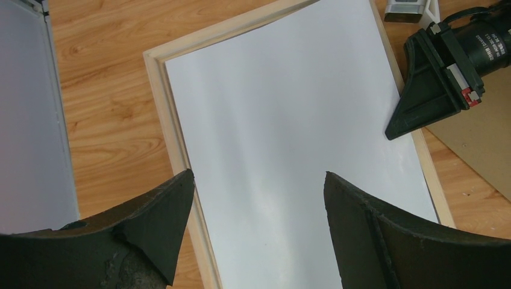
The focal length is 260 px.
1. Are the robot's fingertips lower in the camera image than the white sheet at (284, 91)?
yes
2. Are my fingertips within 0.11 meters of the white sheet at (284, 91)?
no
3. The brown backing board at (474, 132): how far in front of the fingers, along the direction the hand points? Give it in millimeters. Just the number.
148
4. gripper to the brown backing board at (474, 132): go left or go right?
right
